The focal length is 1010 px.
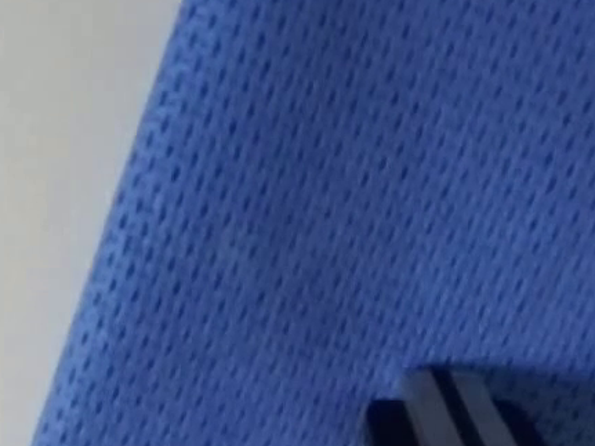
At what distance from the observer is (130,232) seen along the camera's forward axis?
168mm

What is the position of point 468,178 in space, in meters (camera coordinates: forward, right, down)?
(0.167, 0.028, -0.007)

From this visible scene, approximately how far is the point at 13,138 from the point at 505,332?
0.295 feet

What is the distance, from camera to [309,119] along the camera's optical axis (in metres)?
0.165

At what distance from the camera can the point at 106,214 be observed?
6.93 inches

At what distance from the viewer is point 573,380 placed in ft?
0.564

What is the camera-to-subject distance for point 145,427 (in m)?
0.173

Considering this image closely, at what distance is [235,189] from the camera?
166 millimetres

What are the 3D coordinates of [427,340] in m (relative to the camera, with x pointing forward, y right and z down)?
(0.171, 0.022, 0.020)

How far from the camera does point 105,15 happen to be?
172 mm

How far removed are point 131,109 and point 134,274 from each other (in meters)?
0.028

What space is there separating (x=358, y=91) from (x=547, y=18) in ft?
0.103

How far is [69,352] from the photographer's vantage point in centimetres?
17.2

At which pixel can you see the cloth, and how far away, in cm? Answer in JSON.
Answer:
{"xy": [561, 145], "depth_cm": 16.6}

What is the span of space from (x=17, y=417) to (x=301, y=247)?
0.062m
